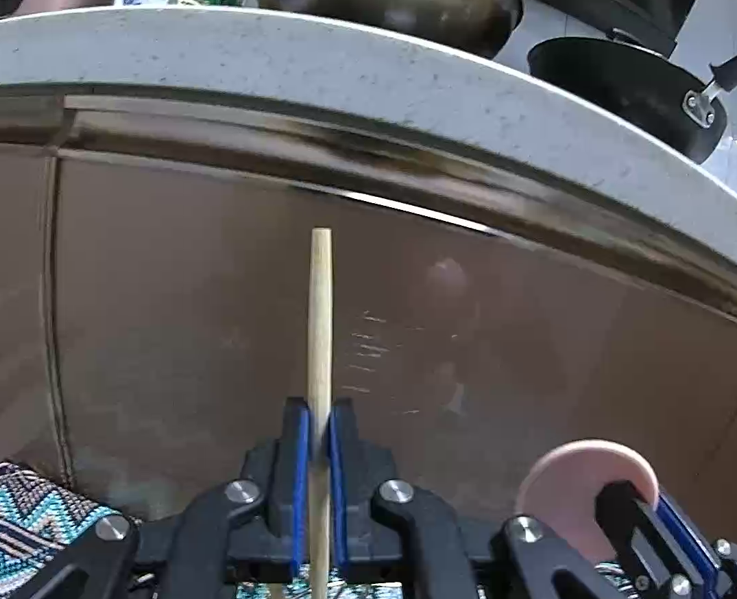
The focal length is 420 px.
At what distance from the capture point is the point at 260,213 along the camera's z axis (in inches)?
7.63

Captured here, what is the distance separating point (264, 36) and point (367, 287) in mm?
132

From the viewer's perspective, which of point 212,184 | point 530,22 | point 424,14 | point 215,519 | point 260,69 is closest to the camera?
point 215,519

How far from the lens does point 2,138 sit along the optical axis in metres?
0.165

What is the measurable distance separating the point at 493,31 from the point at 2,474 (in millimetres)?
644

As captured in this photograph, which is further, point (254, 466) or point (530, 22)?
point (530, 22)

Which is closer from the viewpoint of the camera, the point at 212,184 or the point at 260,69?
the point at 260,69

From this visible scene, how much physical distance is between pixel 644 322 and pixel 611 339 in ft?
0.092

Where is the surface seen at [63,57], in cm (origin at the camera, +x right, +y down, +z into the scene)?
(-15.5, -12.9, 15.0)

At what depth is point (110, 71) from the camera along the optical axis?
0.515 feet

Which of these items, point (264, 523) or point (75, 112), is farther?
point (75, 112)

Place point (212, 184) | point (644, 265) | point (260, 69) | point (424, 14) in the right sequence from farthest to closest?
point (424, 14) → point (644, 265) → point (212, 184) → point (260, 69)

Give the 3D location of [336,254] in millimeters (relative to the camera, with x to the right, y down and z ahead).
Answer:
(-15, -22, 203)

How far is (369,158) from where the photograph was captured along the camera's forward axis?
0.617 ft

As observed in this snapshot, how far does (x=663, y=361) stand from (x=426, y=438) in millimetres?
178

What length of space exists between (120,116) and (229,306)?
116mm

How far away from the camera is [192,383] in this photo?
22.2 centimetres

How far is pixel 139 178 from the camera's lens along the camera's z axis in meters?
0.183

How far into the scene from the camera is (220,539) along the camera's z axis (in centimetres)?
6.4

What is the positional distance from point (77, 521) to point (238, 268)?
0.231m

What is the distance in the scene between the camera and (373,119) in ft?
0.583

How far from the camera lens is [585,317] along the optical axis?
224 millimetres

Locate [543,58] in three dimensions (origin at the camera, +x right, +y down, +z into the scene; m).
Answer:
(0.241, -0.315, 0.459)
